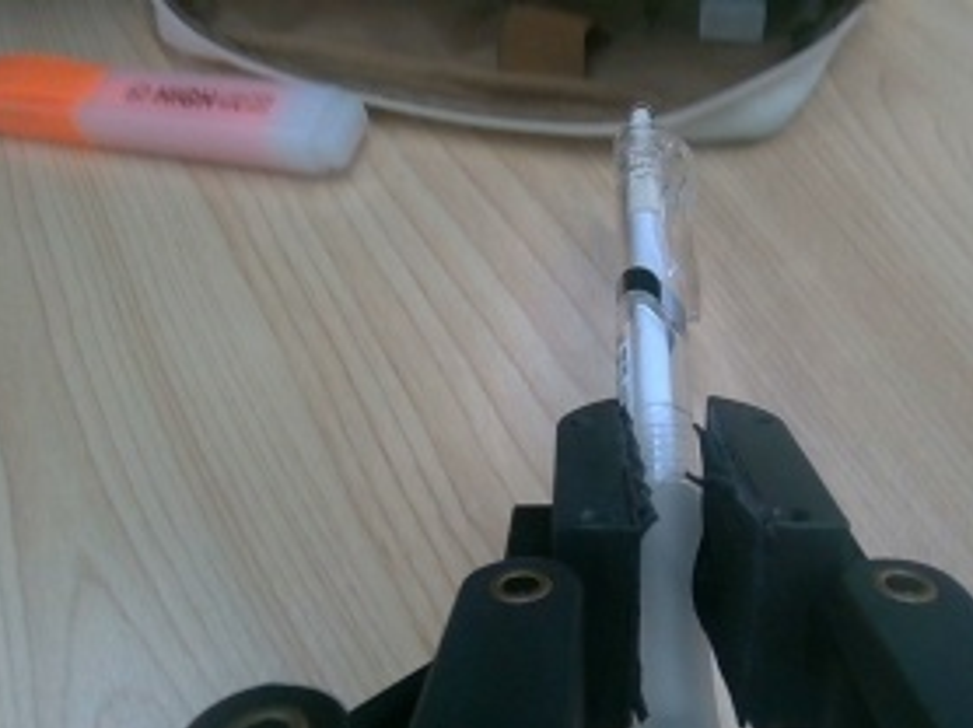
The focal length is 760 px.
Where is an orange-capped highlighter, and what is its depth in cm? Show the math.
Location: (239, 120)
Edges: (159, 151), (168, 75)
Span in pixels = √((168 − 159)² + (151 − 75)²) = 77 px
True span ≈ 2.2 cm
Distance from the camera = focal length × true span ÷ span in pixels = 760 × 2.2 ÷ 77 = 21.7 cm
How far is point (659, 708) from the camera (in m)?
0.086
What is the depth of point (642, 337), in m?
0.102
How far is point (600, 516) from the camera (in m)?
0.077
